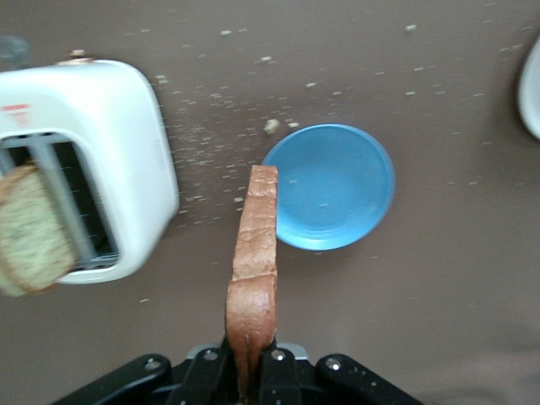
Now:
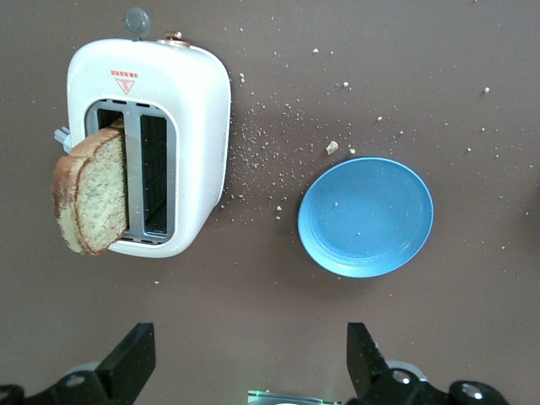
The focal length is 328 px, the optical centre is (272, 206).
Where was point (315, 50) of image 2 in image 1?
[225, 31]
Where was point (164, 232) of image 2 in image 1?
[116, 252]
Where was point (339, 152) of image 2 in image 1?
[280, 129]
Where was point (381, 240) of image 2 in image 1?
[348, 205]
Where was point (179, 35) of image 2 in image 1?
[79, 52]
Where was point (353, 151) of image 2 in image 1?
[293, 125]
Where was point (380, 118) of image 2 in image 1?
[310, 85]
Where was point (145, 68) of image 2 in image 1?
[33, 96]
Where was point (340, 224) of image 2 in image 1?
[303, 200]
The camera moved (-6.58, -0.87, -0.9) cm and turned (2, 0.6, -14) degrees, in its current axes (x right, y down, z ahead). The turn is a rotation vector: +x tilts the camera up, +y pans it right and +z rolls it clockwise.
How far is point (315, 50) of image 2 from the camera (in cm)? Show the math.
Same point in image 1: (225, 31)
Lens distortion: small
With the camera's turn undone = (225, 31) rotated by (-2, -0.6, 14) degrees = (264, 39)
Disparity in x = 264 - 315 = -51 px
Pixels from centre = 264 - 272 = -8 px
Depth = (focal length * move right - pixels from centre * move ahead) / disparity = (328 * (-6.58) - (-8) * (-0.9)) / (-51) = (-2158.24 - 7.2) / (-51) = -2165.44 / (-51) = 42.5 cm
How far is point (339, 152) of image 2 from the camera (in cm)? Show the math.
Same point in image 1: (280, 129)
Lens distortion: small
With the camera's turn undone = (280, 129) rotated by (-2, -0.6, 14) degrees = (293, 145)
Disparity in x = 293 - 339 = -46 px
Pixels from centre = 293 - 272 = 21 px
Depth = (focal length * move right - pixels from centre * move ahead) / disparity = (328 * (-6.58) - 21 * (-0.9)) / (-46) = (-2158.24 - (-18.9)) / (-46) = -2139.34 / (-46) = 46.5 cm
